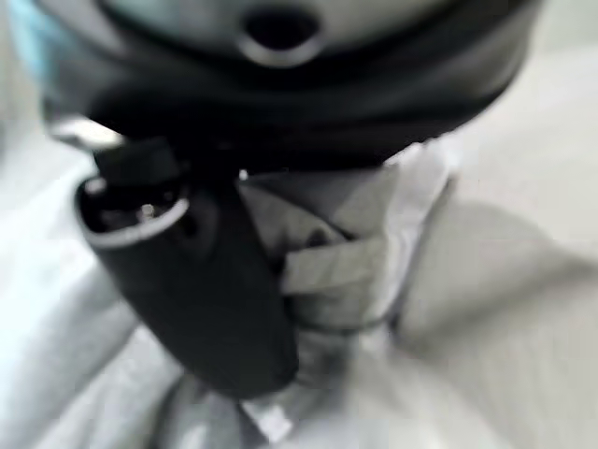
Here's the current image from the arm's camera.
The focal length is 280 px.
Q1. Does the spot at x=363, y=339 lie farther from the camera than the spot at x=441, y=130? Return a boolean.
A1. true

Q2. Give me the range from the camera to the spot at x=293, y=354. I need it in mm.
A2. 82 mm

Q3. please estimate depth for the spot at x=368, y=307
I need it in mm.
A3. 95 mm

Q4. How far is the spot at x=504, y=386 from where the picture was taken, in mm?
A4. 98 mm

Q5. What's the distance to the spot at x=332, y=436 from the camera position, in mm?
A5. 96 mm

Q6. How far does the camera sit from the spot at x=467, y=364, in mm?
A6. 104 mm

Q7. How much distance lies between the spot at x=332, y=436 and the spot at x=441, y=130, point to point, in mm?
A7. 100 mm

